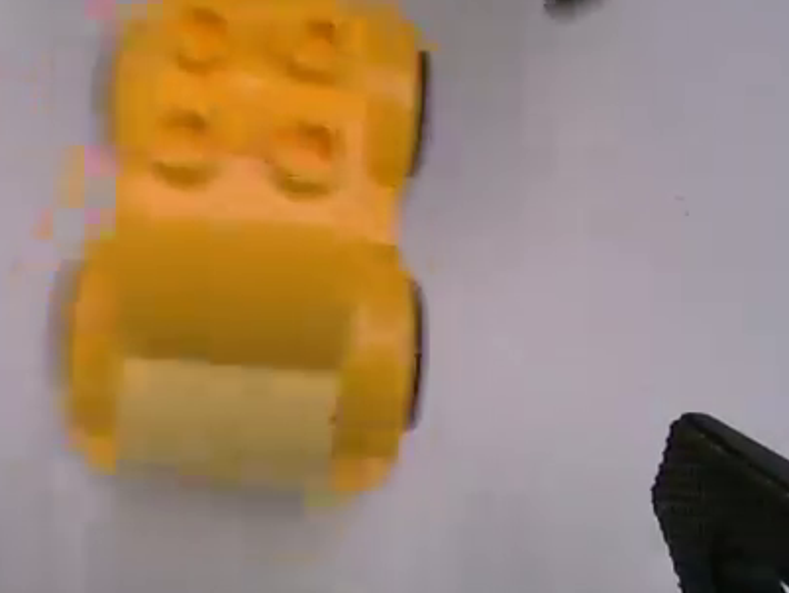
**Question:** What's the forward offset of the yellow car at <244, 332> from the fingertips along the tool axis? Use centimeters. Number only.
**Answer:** 1.5

